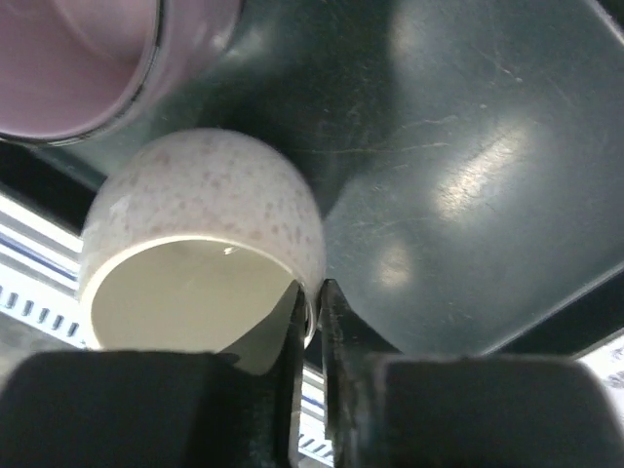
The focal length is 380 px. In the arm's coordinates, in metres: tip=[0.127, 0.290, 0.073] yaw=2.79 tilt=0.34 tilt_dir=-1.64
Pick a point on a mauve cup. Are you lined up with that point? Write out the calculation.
Mauve cup: pixel (88, 63)
Going straight down, the gripper lands at: (327, 207)
Error right in the picture ~ -0.086 m
Error up in the picture ~ 0.076 m
Picture right, in the arm's axes = (cos(yaw), sin(yaw)) = (cos(2.79), sin(2.79)) = (-0.939, 0.344)
Picture up, in the arm's axes = (-sin(yaw), cos(yaw)) = (-0.344, -0.939)
Move = error right * picture right + error up * picture up = -0.086 * (-0.939, 0.344) + 0.076 * (-0.344, -0.939) = (0.055, -0.101) m
New position = tip + move = (0.127, 0.290) + (0.055, -0.101) = (0.182, 0.189) m
Length of the move = sqrt(0.055**2 + (-0.101)**2) = 0.115 m
Lined up (within 0.02 m)? 0.115 >= 0.02, so no
